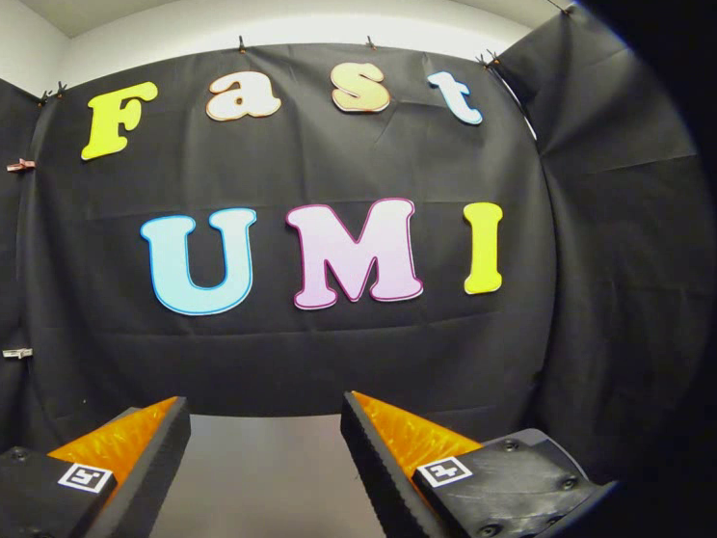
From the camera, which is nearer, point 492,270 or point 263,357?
point 263,357

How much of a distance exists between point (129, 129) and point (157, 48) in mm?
476

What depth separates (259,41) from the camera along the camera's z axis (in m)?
0.792

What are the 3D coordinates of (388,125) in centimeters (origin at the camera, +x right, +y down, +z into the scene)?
(11.6, -47.3, 84.4)

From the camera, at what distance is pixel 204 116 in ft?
2.380

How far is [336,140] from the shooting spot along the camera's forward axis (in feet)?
2.639

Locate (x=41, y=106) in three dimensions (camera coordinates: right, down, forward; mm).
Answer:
(-1156, -786, 587)

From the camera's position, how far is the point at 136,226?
2.192 ft

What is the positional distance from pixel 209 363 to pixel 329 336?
1.027 feet

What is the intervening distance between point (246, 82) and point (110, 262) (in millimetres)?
737

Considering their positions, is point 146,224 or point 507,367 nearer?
point 146,224

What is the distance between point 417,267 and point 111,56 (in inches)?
56.68

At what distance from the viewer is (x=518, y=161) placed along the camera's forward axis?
3.115 ft

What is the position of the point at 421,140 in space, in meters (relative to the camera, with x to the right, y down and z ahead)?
(0.212, -0.428, 0.864)

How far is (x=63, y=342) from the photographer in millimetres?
589

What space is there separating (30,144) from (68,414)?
3.712 ft

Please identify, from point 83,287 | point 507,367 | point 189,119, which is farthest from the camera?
point 507,367

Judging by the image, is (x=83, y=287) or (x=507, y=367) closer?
(x=83, y=287)

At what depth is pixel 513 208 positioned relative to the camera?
3.030 ft

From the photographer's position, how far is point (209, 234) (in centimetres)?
71.4

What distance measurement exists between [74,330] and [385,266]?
0.895 metres

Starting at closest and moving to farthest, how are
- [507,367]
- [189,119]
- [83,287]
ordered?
[83,287] < [189,119] < [507,367]

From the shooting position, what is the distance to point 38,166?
0.581m
